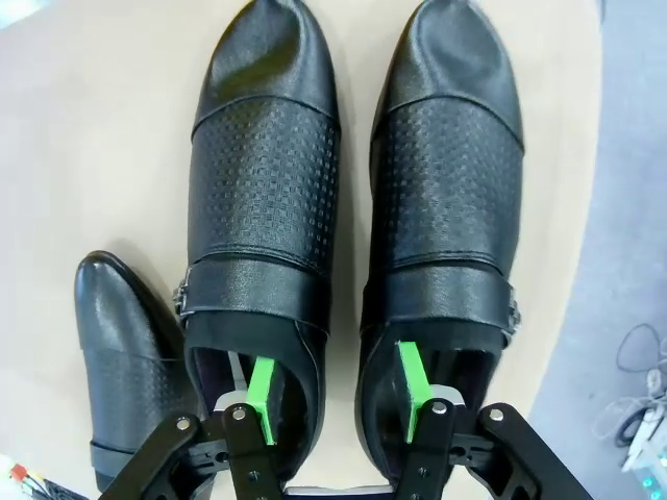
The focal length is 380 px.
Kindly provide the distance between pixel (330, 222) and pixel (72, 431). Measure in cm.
It's about 40.7 cm.
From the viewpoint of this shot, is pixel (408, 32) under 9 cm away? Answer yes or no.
no
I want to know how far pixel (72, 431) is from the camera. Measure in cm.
33.5 cm or so.
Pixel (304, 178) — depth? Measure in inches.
Somewhere near 6.8 in.
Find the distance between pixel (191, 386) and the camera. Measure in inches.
10.3 in.
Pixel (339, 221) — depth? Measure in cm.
Roughly 22.9 cm.
